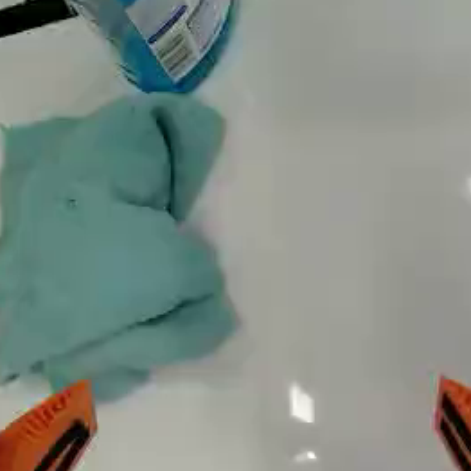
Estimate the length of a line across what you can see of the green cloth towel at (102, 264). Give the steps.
Actual size ≈ 21.2 cm
Endpoints: (93, 113), (111, 398)
Size in the image = √((111 - 93)² + (398 - 113)²) = 286 px
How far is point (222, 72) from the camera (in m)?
0.361
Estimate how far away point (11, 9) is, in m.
0.413
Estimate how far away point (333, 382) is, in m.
0.298
